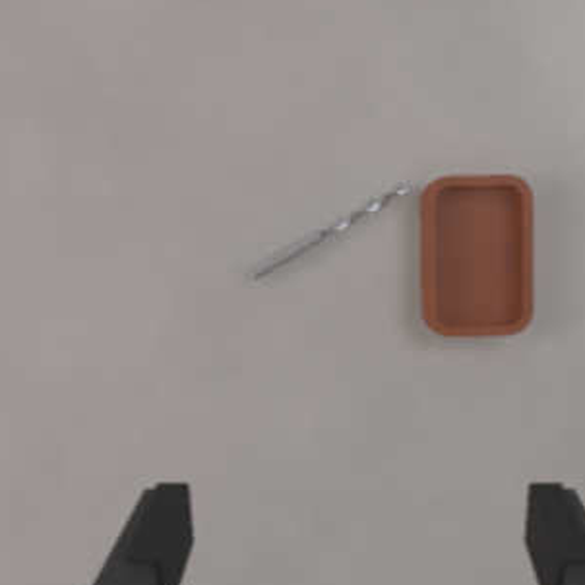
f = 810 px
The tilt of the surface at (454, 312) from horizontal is 0°.
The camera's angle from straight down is 3°.
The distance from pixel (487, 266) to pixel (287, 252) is 3.6 inches.
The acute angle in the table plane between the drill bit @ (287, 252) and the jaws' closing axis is 29°.
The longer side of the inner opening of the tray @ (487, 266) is 2.5 inches.
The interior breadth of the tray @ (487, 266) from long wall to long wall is 1.6 inches.
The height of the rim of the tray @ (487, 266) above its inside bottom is 0.3 inches.
